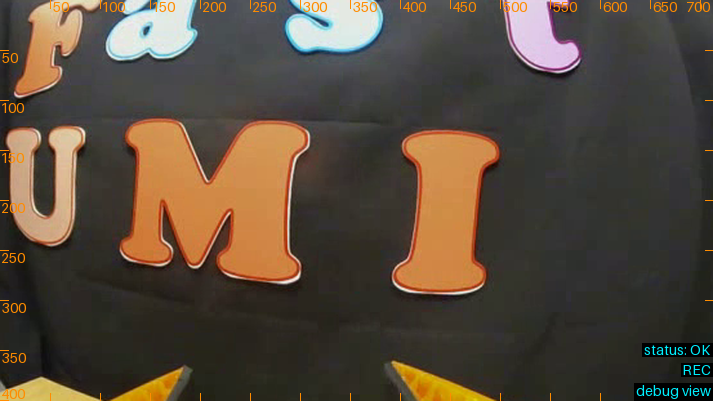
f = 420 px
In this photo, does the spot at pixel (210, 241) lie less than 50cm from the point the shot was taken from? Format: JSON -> {"value": false}
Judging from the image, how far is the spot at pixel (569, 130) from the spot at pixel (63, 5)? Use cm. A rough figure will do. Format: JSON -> {"value_cm": 118}
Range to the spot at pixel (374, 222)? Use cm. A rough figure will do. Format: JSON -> {"value_cm": 69}
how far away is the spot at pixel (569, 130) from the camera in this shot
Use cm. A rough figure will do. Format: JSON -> {"value_cm": 68}
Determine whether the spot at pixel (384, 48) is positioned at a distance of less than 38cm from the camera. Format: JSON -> {"value": false}
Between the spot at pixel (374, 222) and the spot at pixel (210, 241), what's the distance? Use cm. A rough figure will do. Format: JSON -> {"value_cm": 29}
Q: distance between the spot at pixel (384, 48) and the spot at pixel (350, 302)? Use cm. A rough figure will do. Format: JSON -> {"value_cm": 51}
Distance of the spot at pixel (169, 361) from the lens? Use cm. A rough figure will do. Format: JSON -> {"value_cm": 70}
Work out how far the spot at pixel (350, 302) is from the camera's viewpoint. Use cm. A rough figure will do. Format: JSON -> {"value_cm": 68}
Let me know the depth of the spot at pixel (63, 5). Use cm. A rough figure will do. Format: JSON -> {"value_cm": 73}
